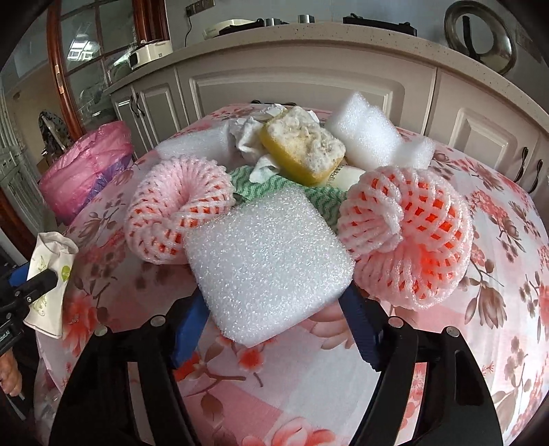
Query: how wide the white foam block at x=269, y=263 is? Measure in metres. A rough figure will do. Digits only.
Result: 0.07
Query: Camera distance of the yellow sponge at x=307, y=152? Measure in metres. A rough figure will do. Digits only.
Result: 0.16
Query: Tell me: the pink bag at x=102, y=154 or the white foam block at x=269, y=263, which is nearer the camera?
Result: white foam block
